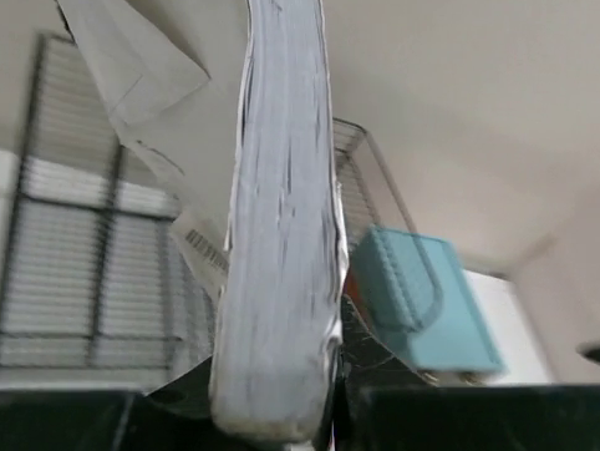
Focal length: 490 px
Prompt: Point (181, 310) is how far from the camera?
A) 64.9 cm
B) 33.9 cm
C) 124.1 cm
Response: A

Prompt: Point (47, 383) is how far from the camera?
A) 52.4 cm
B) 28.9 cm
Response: A

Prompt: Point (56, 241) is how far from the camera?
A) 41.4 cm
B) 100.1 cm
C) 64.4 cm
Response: C

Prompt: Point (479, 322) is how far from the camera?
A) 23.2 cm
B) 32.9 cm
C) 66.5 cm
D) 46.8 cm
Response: C

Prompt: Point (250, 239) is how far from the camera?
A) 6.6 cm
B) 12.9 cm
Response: A

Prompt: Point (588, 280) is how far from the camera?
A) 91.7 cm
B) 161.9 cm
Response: A

